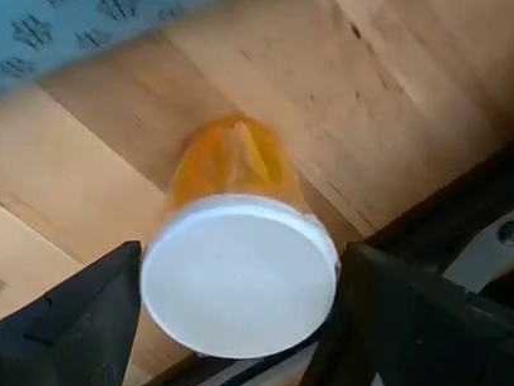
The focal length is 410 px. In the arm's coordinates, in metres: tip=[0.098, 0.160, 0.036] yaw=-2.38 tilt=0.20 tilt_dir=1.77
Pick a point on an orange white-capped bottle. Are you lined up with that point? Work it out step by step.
Orange white-capped bottle: pixel (238, 262)
Spot straight below the gripper: (250, 258)
Error right in the picture ≈ -0.002 m
Error up in the picture ≈ 0.011 m
Picture right, in the arm's axes = (cos(yaw), sin(yaw)) = (cos(-2.38), sin(-2.38)) = (-0.724, -0.690)
Picture up, in the arm's axes = (-sin(yaw), cos(yaw)) = (0.690, -0.724)
Move = error right × picture right + error up × picture up = -0.002 × (-0.724, -0.690) + 0.011 × (0.690, -0.724) = (0.009, -0.007) m
Target = tip + move = (0.098, 0.160) + (0.009, -0.007) = (0.107, 0.153) m
Length of the move = √(0.009² + (-0.007)²) = 0.011 m
Lined up (within 0.02 m)? 0.011 < 0.02, so yes
